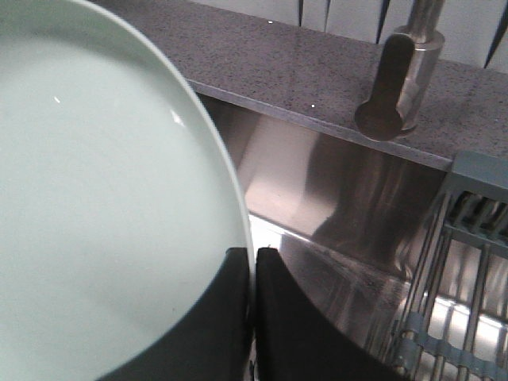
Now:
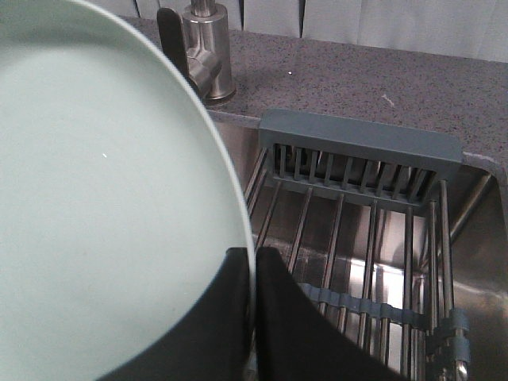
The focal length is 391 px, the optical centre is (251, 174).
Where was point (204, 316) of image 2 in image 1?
on the gripper
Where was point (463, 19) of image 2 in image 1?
out of view
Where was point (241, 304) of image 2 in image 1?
on the gripper
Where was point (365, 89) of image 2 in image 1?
out of view
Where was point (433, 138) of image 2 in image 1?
out of view
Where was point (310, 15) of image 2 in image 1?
[507, 46]
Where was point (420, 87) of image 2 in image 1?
out of view
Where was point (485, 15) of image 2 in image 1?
out of view
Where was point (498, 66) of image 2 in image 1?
out of view
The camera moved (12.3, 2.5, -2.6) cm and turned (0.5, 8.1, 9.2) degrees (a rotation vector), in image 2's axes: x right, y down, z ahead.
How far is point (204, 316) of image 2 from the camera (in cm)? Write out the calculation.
Match in image 1: it moves with the camera, so can't triangulate
Estimated depth ≈ 7.8 cm
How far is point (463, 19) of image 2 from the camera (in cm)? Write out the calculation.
Match in image 1: out of view, so can't triangulate
Estimated depth ≈ 45.8 cm
